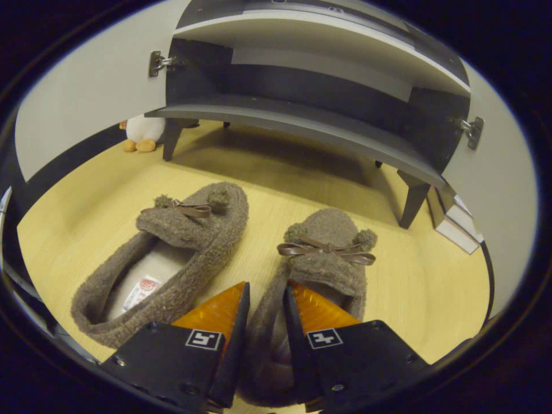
Question: Point 159,106 is how far from the camera?
Answer: about 22.1 cm

Question: Point 200,170 vs point 402,277, which is nearer the lens?
Answer: point 402,277

Question: Depth estimate for point 260,286, please.
Answer: about 17.8 cm

Question: Between point 402,277 and point 257,152, what's the distance?
Answer: about 39.9 cm

Question: Depth check: is point 257,152 in front of point 315,302 from the camera's point of view?
Answer: no

Question: How far away from the viewer does point 209,148 sit?
Answer: about 39.3 cm

